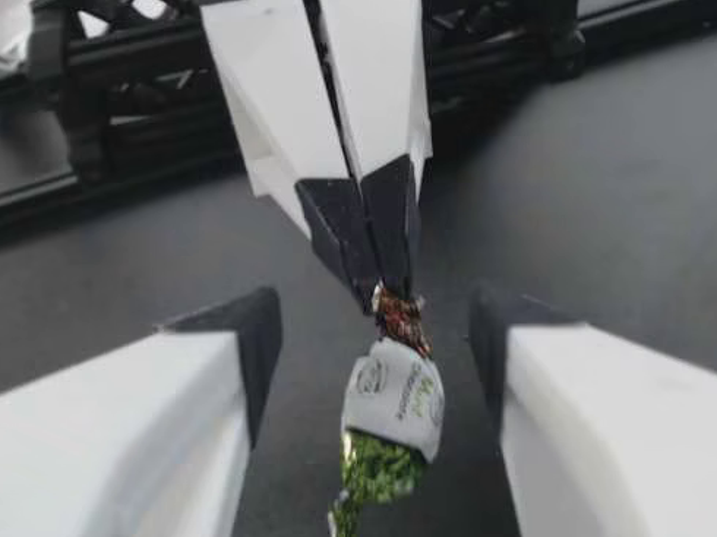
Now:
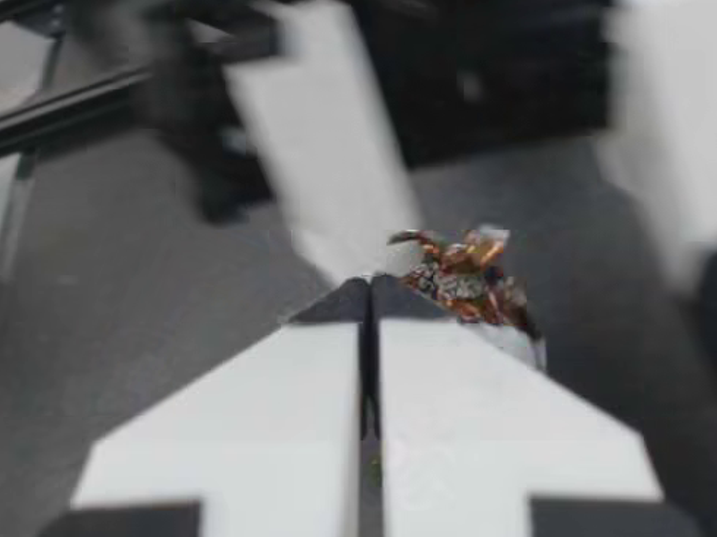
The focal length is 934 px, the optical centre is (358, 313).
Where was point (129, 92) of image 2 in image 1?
[50, 198]
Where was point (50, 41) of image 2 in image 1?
out of view
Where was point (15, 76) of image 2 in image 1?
out of view
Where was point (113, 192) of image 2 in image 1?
[29, 294]
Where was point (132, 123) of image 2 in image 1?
[51, 228]
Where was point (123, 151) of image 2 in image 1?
[41, 254]
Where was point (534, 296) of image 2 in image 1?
hidden
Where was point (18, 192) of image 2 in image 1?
out of view
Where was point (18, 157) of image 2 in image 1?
out of view
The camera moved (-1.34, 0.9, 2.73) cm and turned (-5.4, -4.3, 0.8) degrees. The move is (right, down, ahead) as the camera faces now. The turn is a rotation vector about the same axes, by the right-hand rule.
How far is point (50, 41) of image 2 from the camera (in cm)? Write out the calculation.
Match in image 1: out of view, so can't triangulate
Estimated depth ≈ 71.5 cm
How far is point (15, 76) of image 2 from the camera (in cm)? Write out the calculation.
Match in image 1: out of view, so can't triangulate
Estimated depth ≈ 69.3 cm
